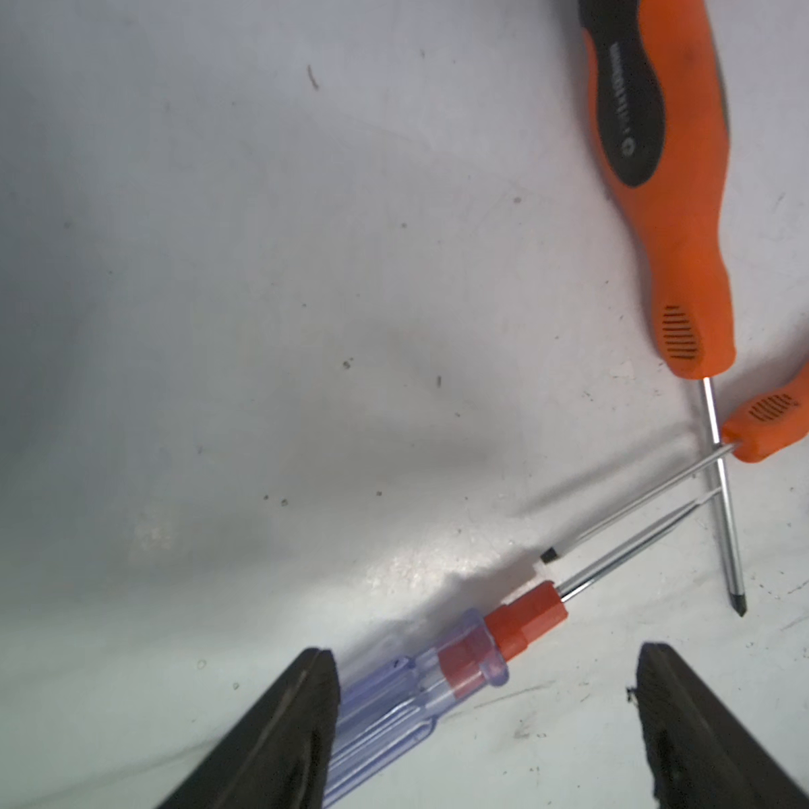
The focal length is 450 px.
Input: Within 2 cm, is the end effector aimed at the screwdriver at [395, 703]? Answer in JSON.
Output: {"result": false}
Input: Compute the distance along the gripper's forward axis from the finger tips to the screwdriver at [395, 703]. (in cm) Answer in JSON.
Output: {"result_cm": 1.3}
